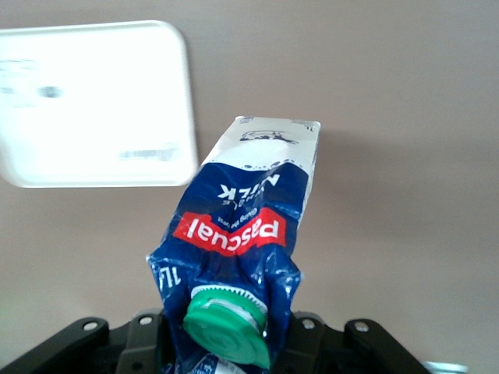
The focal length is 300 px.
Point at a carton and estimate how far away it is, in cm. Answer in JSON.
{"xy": [242, 256], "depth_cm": 12.7}
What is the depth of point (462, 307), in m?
0.49
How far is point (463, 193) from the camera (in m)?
0.43
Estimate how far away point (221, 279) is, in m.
0.12
